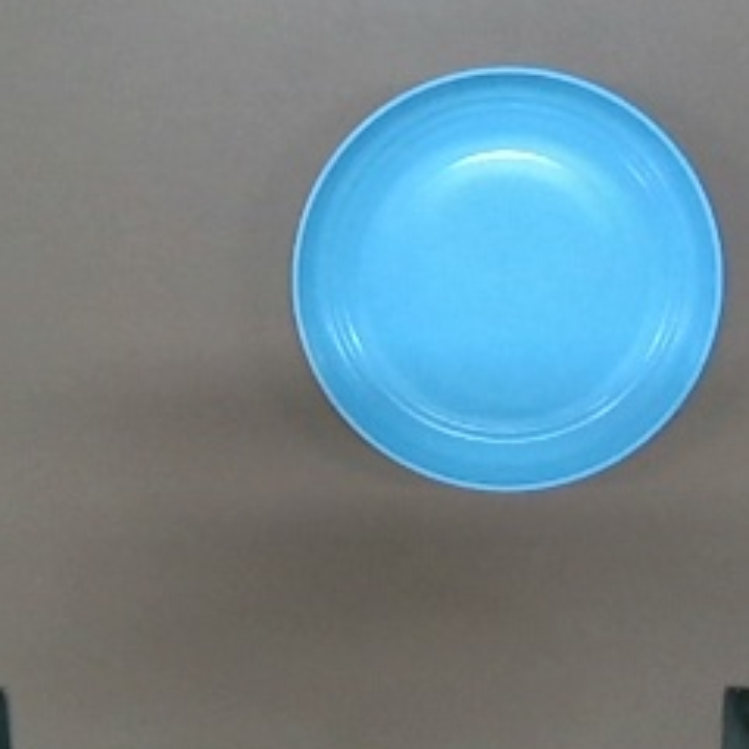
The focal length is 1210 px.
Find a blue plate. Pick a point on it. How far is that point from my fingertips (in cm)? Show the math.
Where the fingertips would meet: at (370, 714), depth ≈ 16.4 cm
Blue plate: at (507, 279), depth ≈ 57.3 cm
Ahead = object depth - fingertip depth = 57.3 - 16.4 = 40.9 cm
Right of the fingertips ≈ 3.9 cm
Down from the fingertips ≈ -5.2 cm
Total distance = sqrt(ahead^2 + right^2 + down^2) = sqrt(40.9^2 + 3.9^2 + (-5.2)^2) = 41.4 cm
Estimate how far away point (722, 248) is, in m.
0.579
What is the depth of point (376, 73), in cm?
56.9
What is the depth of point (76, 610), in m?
0.605
